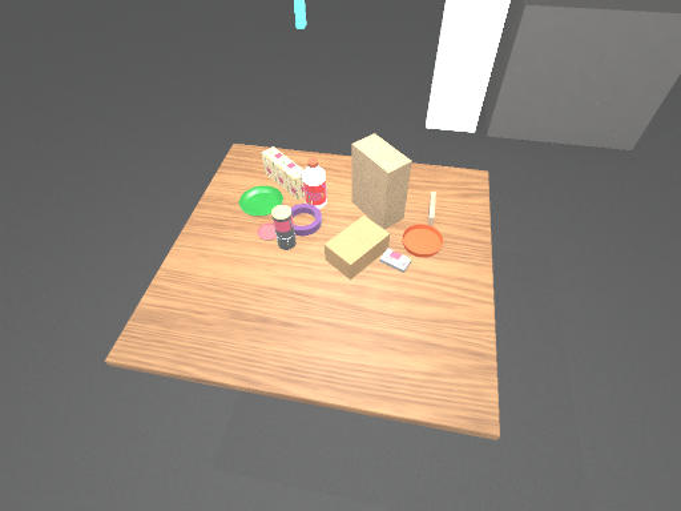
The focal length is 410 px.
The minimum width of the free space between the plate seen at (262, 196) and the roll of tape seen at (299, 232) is 3.3 cm.
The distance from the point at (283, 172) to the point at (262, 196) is 10.8 cm.
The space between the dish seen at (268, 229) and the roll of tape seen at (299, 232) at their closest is 1.9 cm.
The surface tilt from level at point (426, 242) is 0 deg.
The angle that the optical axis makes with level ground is 51 deg.
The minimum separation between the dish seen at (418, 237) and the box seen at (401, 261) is 1.9 cm.
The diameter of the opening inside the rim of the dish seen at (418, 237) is 11.2 cm.
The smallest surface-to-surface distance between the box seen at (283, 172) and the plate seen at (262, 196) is 2.6 cm.
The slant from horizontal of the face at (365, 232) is 0 deg.
